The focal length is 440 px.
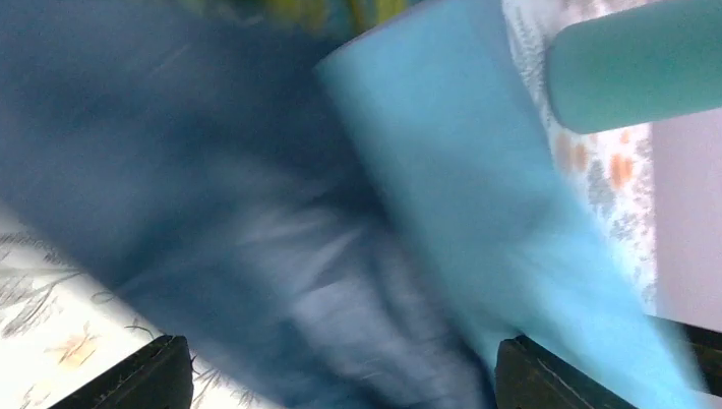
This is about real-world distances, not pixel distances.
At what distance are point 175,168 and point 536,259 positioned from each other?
0.128m

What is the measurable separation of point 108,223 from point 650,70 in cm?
37.4

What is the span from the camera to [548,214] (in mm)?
140

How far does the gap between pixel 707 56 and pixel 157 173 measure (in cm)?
36.3

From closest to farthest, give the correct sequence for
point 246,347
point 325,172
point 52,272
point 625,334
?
point 52,272
point 625,334
point 246,347
point 325,172

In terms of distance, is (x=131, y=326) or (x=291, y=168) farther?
(x=291, y=168)

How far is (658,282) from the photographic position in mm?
681

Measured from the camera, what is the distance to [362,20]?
0.221 m

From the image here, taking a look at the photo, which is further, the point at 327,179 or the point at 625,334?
the point at 327,179

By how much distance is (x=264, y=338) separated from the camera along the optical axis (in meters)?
0.184

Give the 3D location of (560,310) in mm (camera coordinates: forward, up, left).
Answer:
(145, -34, -64)

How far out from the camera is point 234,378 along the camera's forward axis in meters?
0.175

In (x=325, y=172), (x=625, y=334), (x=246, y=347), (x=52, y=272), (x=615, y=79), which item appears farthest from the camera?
(x=615, y=79)

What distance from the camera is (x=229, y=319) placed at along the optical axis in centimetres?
17.4

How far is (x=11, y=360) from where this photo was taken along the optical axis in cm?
12.2

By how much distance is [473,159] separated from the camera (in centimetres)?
13.5

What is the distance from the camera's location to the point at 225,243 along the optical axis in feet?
0.571

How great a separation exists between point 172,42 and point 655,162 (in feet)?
2.397

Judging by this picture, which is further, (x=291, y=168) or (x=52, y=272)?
(x=291, y=168)

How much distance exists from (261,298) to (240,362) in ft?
0.088

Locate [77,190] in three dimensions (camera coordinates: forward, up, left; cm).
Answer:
(13.5, 0.4, 9.0)

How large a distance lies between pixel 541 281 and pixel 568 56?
0.298m

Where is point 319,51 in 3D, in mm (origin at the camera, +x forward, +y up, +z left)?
(196, 69, 19)
